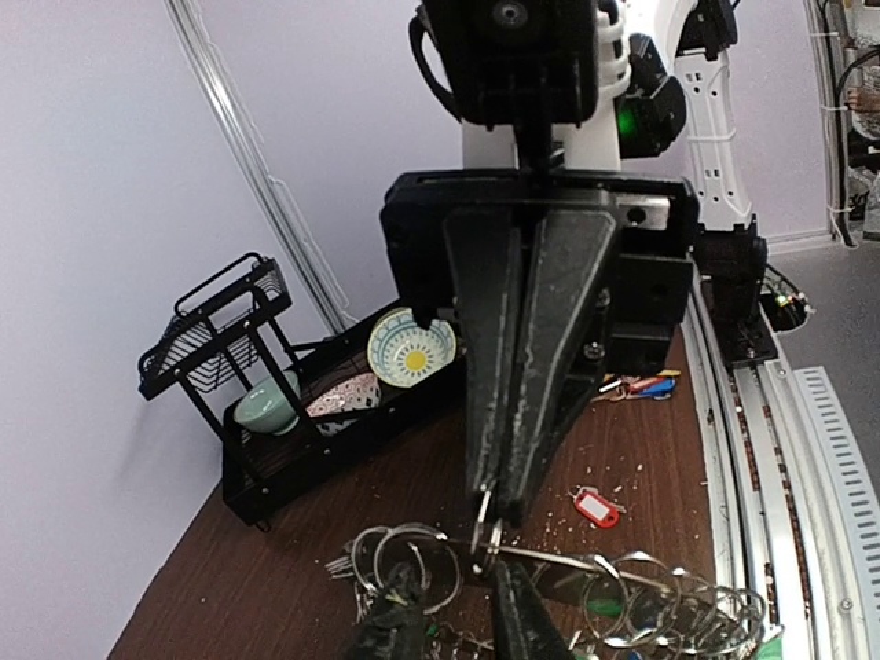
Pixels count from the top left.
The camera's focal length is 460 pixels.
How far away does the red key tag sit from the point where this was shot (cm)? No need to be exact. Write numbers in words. forty centimetres
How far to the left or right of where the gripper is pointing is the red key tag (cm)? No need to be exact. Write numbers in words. thirteen centimetres right
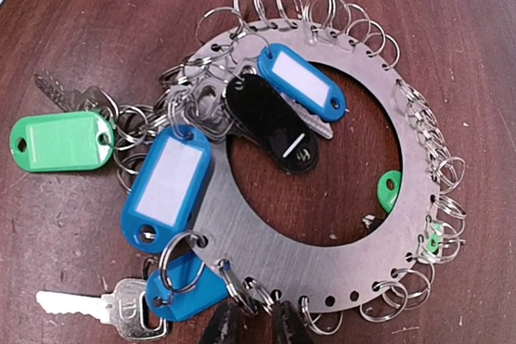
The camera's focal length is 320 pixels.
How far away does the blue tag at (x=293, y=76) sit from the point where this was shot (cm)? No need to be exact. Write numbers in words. fourteen centimetres
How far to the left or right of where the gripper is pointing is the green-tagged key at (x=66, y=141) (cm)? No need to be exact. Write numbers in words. seven centimetres left
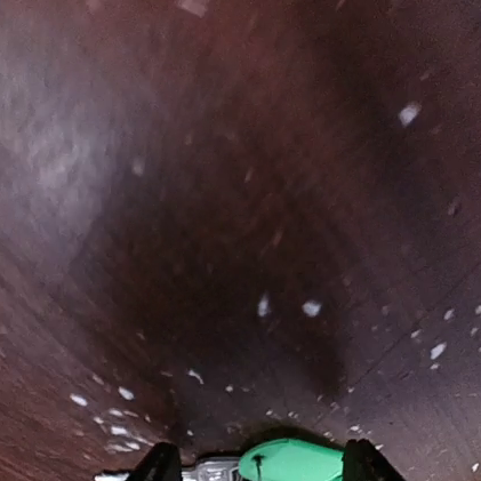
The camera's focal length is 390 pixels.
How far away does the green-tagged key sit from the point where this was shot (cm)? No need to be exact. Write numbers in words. eleven centimetres
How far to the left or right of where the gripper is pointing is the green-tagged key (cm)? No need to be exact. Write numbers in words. one centimetre right
